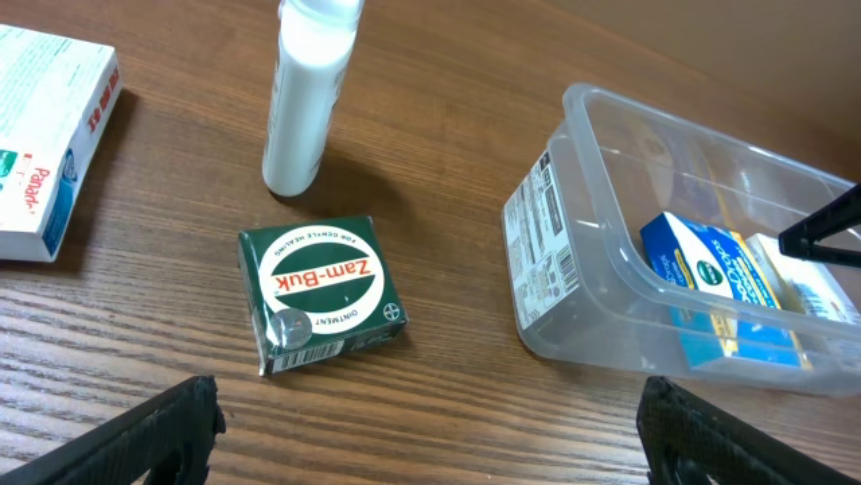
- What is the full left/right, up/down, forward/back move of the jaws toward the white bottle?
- left by 1.8 inches, then up by 3.0 inches, then forward by 5.0 inches
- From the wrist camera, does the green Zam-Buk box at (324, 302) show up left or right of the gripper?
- left
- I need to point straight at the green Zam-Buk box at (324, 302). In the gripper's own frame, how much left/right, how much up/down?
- left by 1.8 inches, then down by 1.3 inches
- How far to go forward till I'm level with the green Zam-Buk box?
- 3.4 inches
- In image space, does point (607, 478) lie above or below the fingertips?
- below
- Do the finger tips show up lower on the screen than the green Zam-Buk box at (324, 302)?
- yes
